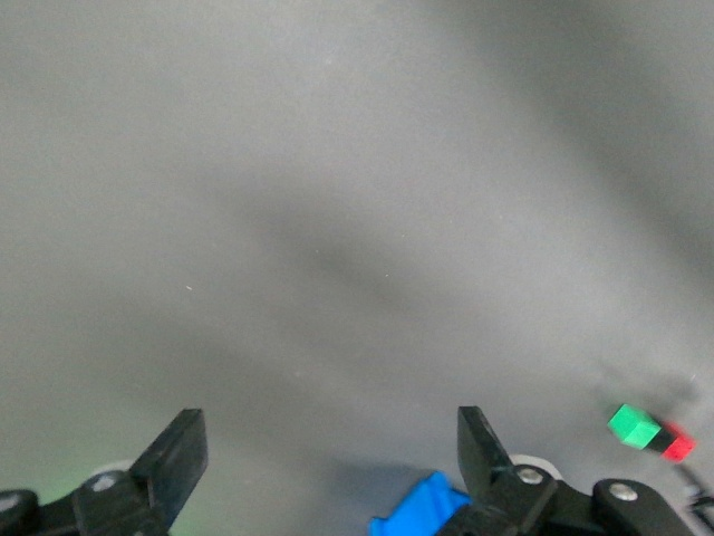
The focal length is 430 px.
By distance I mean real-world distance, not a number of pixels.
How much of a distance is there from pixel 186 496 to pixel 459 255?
0.38 metres

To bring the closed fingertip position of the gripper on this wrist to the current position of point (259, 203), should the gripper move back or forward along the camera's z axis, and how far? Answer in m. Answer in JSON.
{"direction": "forward", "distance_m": 0.264}

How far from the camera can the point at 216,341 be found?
0.49 metres

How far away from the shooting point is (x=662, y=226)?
0.48 metres

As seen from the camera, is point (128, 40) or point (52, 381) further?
point (52, 381)

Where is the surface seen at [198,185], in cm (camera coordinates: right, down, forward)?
(-15.7, -8.4, 41.6)

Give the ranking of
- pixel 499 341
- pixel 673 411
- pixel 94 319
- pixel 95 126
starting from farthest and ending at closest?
pixel 673 411 > pixel 499 341 > pixel 94 319 > pixel 95 126

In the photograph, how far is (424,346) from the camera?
51.3cm

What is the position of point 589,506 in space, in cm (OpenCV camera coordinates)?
(5.4, 5.5, 10.0)

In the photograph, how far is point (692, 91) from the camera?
0.42 metres

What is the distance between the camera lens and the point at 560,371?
546mm

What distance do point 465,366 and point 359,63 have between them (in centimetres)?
36.0

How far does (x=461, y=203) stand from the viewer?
1.463 feet

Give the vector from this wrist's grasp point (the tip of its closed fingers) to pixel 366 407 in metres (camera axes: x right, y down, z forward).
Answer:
(0.018, 0.106, 0.377)

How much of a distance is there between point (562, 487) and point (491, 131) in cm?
37.5

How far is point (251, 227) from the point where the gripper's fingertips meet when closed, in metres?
0.31

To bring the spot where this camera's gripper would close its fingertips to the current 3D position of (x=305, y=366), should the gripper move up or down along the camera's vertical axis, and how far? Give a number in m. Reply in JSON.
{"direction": "down", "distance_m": 0.049}

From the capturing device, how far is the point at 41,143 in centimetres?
38.9

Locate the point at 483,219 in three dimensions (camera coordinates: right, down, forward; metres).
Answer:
(0.130, -0.056, 0.455)

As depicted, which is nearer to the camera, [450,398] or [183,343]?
[183,343]

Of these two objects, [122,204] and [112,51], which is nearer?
[112,51]

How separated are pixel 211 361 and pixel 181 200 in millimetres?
188

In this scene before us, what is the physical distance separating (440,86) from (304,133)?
13.4cm

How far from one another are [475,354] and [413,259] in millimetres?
152

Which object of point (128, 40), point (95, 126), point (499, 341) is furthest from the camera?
point (499, 341)

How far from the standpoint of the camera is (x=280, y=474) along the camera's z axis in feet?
1.88

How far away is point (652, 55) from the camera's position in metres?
0.40
